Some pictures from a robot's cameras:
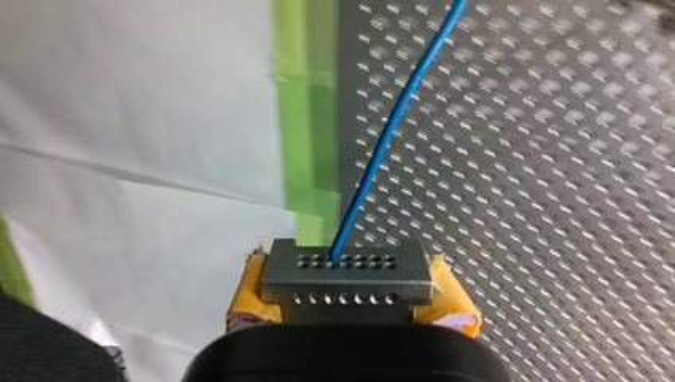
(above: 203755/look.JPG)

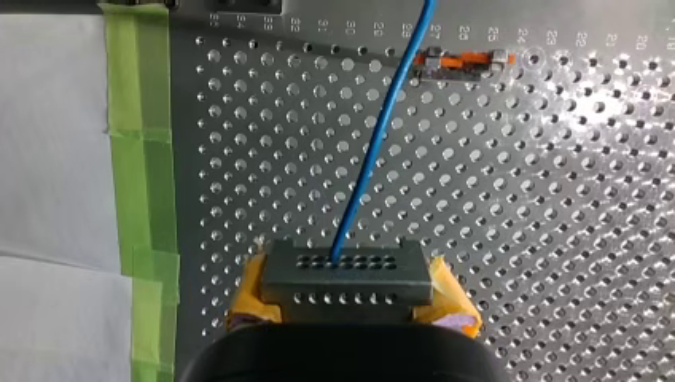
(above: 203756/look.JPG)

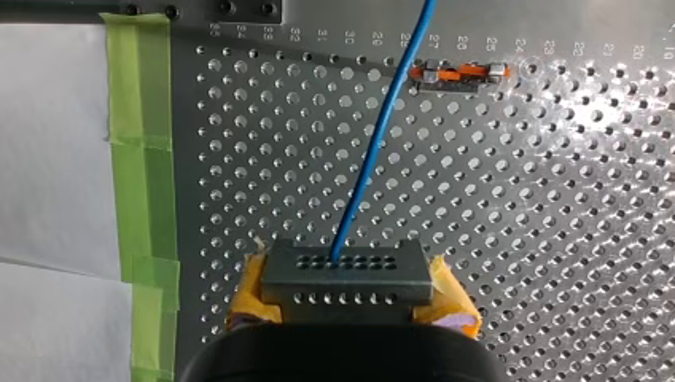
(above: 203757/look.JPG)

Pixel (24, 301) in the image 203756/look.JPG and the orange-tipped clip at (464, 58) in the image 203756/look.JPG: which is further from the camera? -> Comparing how far pixel (24, 301) in the image 203756/look.JPG and the orange-tipped clip at (464, 58) in the image 203756/look.JPG are from the camera, the farther is pixel (24, 301) in the image 203756/look.JPG.
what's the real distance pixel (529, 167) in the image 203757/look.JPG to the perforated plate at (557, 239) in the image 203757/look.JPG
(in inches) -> Taking depth into account, pixel (529, 167) in the image 203757/look.JPG and the perforated plate at (557, 239) in the image 203757/look.JPG are 2.4in apart.
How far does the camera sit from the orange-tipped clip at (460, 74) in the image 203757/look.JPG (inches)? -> Along the camera's viewing axis, the orange-tipped clip at (460, 74) in the image 203757/look.JPG is 7.7in out.
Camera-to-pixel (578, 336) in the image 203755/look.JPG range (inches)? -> Measured from the camera, pixel (578, 336) in the image 203755/look.JPG is 16.2in away.
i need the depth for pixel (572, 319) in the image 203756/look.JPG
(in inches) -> Along the camera's viewing axis, pixel (572, 319) in the image 203756/look.JPG is 15.1in out.
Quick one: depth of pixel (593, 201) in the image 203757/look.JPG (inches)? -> The range from the camera to pixel (593, 201) in the image 203757/look.JPG is 14.1in.
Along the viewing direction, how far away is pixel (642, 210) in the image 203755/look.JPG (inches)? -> Looking through the camera, pixel (642, 210) in the image 203755/look.JPG is about 13.7in away.
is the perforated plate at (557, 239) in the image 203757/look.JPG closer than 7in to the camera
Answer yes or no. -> No.
